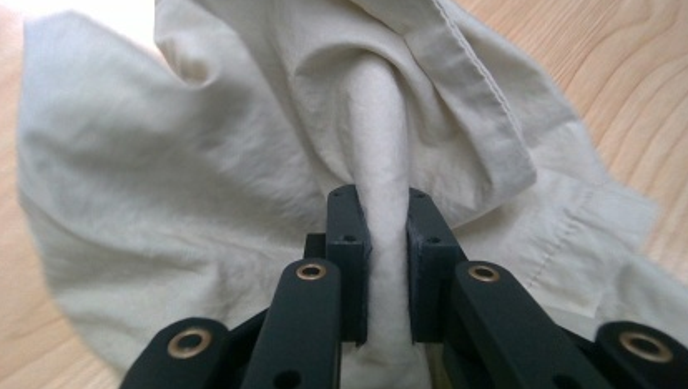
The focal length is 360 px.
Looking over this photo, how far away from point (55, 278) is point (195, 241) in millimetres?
45

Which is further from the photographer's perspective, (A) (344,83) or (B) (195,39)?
(B) (195,39)

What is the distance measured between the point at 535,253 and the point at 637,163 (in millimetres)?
70

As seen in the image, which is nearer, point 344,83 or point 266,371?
point 266,371

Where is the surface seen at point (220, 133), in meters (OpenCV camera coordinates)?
(-0.049, -0.024, 0.142)

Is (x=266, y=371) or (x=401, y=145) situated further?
(x=401, y=145)

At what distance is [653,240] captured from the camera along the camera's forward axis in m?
0.13

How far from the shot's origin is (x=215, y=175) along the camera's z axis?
140 millimetres

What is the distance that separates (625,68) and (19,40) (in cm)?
29.0

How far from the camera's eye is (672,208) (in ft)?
0.46

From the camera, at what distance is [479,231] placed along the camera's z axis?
5.15 inches

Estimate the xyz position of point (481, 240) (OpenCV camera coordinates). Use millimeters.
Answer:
(49, 16, 128)

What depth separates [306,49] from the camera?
0.424 feet

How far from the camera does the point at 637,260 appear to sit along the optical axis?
0.12 metres

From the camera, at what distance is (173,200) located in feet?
0.46

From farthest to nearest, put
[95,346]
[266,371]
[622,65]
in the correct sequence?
[622,65], [95,346], [266,371]

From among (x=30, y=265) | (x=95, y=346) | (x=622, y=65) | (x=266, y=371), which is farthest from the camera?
(x=622, y=65)

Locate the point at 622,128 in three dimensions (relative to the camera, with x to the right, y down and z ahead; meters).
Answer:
(0.121, -0.029, 0.155)

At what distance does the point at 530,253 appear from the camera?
0.12 metres

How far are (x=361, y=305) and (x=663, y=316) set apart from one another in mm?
95

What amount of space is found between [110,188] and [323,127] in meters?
0.09

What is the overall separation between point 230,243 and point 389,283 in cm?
7.0

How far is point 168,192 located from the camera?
0.464ft
